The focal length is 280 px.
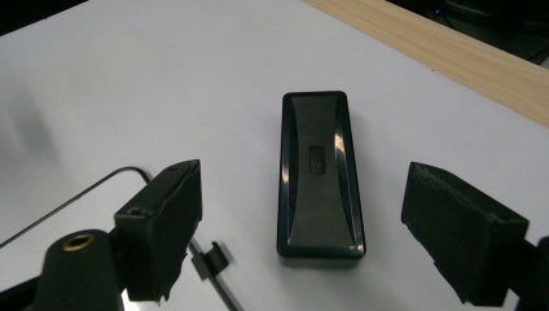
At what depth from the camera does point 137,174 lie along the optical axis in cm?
21.9

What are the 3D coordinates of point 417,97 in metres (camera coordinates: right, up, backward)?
(0.121, 0.048, -0.235)

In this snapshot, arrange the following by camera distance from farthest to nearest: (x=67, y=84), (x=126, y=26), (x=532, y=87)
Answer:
(x=126, y=26)
(x=67, y=84)
(x=532, y=87)

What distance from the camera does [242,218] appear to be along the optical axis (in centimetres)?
19.5

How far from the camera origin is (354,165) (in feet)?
0.58

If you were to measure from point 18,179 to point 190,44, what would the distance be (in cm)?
20.3

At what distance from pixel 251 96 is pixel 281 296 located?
0.17m

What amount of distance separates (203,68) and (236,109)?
2.81 inches

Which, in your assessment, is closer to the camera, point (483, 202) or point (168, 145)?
point (483, 202)

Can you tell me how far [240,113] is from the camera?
248 mm

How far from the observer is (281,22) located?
0.32 meters

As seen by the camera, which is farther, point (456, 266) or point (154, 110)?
point (154, 110)

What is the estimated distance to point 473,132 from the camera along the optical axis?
0.694 feet

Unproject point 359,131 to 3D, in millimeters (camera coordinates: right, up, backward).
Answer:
(68, 19, -223)

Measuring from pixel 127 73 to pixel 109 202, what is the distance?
155mm

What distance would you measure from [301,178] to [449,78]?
0.568ft

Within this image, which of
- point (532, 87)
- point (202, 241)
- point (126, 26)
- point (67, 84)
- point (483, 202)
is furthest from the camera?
point (126, 26)

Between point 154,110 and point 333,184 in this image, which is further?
point 154,110

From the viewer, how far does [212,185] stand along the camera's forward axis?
21.1 centimetres

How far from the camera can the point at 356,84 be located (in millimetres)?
250

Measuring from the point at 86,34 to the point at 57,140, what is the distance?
6.70 inches

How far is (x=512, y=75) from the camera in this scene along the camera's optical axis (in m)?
0.26

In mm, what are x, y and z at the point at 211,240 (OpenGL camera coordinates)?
(-42, -57, -188)
